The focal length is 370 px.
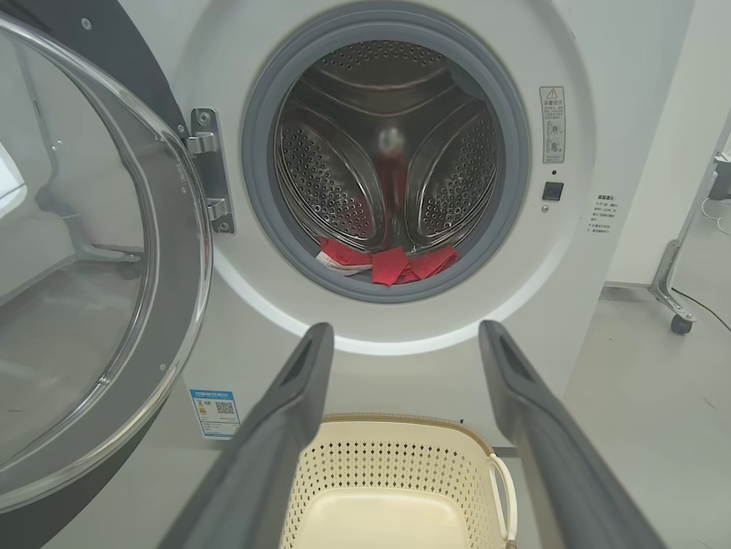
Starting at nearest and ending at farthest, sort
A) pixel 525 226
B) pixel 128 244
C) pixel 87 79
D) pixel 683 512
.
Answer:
pixel 87 79 < pixel 128 244 < pixel 525 226 < pixel 683 512

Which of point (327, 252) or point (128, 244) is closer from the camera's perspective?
point (128, 244)

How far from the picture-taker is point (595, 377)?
0.797 m

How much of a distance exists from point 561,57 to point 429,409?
47.2 centimetres

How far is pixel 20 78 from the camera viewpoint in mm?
214

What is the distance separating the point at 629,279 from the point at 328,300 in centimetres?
102.2

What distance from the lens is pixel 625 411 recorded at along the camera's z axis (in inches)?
28.00

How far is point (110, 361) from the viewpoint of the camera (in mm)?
312

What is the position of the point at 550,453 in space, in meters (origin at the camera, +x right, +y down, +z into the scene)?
(0.031, 0.031, 0.061)

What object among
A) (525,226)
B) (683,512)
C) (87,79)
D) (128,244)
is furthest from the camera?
(683,512)

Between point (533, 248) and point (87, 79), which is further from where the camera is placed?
point (533, 248)

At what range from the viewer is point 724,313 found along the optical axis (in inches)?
41.88

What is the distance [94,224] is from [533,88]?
1.321 ft

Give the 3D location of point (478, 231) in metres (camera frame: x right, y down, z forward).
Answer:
(0.138, -0.051, 0.446)

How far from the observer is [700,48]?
74.8cm

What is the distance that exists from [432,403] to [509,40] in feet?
1.518

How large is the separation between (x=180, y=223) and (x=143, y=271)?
6.2 centimetres

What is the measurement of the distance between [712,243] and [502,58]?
1987mm

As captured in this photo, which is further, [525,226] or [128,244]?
[525,226]

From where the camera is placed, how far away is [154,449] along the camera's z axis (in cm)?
61.2

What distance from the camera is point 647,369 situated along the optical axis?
0.825 metres

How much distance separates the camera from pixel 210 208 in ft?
1.363

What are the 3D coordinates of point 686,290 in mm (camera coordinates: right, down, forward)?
(1123, 59, 1198)
